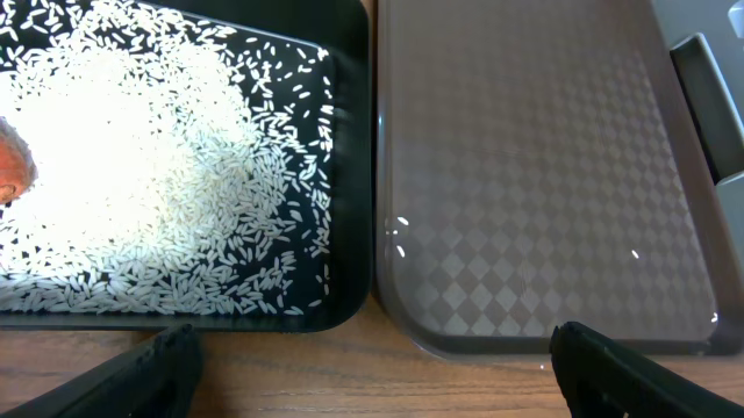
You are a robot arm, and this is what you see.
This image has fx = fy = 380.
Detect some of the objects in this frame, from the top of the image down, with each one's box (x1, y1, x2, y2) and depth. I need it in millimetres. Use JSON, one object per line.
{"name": "black tray", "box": [0, 0, 373, 332], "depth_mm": 230}
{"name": "brown plastic tray", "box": [378, 0, 744, 358], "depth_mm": 275}
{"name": "orange round object", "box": [0, 132, 30, 204], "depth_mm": 155}

